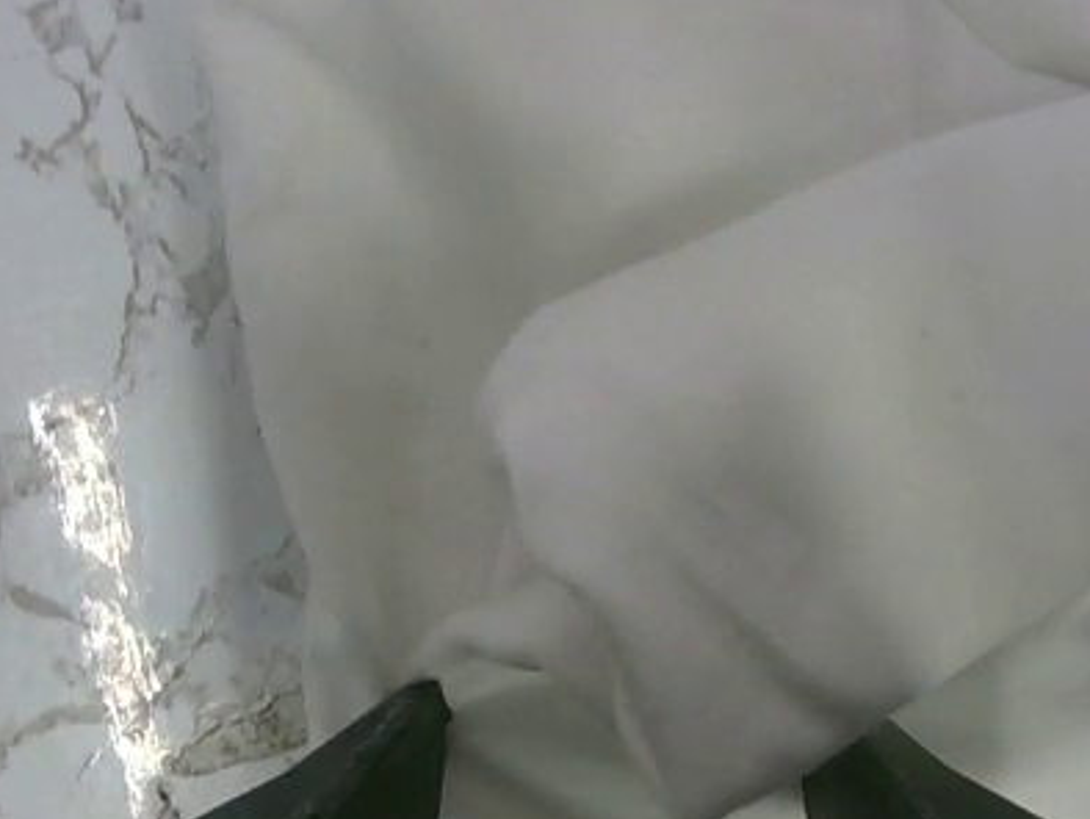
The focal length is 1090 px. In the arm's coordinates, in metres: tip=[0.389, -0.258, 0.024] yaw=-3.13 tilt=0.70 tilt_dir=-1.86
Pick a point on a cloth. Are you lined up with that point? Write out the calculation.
Cloth: at (903, 258)
Where the gripper would land if it went straight down: (615, 709)
Gap right in the image ~ 0.025 m
Gap up in the image ~ 0.059 m
Image right, in the arm's axes = (cos(yaw), sin(yaw)) = (cos(-3.13), sin(-3.13)) = (-1.000, -0.012)
Image up, in the arm's axes = (-sin(yaw), cos(yaw)) = (0.012, -1.000)
Move = gap right * image right + gap up * image up = 0.025 * (-1.000, -0.012) + 0.059 * (0.012, -1.000) = (-0.024, -0.059) m
New position = tip + move = (0.389, -0.258) + (-0.024, -0.059) = (0.365, -0.317) m
Length of the move = sqrt((-0.024)**2 + (-0.059)**2) = 0.064 m
Lined up (within 0.02 m)? 0.064 >= 0.02, so no
